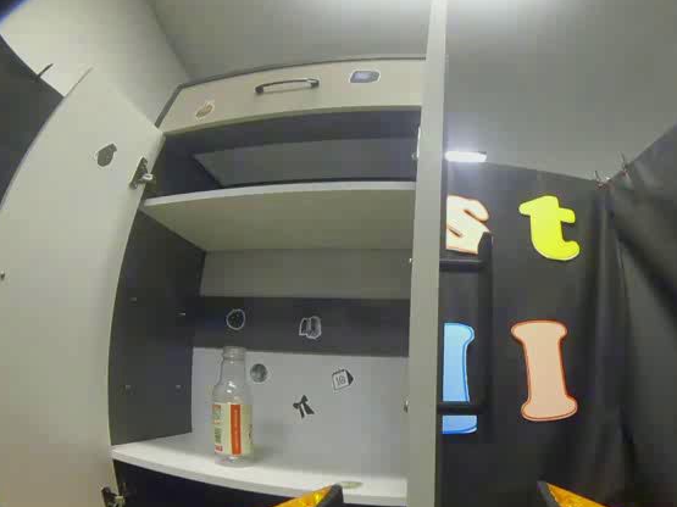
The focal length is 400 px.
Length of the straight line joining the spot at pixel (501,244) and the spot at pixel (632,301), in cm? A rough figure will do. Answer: They're about 45 cm apart.
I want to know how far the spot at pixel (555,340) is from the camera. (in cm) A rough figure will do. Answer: I'd estimate 89 cm.
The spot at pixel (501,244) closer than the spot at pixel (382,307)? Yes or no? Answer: No.
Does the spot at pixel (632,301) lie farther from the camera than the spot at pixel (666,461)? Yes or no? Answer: Yes.
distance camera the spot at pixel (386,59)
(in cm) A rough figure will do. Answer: Close to 65 cm.
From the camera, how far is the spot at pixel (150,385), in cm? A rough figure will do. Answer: I'd say 65 cm.
